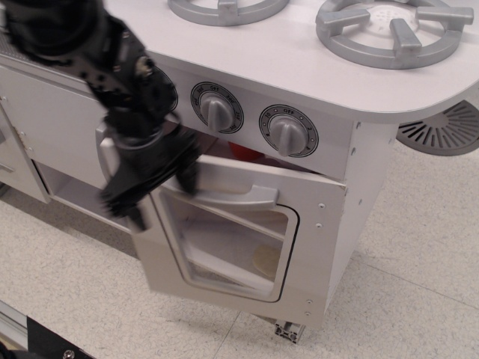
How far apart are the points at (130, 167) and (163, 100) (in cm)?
7.4
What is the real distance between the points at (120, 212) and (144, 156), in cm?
6.3
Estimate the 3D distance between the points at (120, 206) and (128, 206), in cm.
0.7
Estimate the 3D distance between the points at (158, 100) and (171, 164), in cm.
9.4
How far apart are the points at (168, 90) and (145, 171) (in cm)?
7.2
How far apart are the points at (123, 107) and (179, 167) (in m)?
0.107
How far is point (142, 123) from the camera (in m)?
0.344
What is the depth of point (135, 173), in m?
0.395
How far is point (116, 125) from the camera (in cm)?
35.0
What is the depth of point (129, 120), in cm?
34.2
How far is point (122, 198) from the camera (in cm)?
39.7
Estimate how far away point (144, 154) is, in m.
0.374
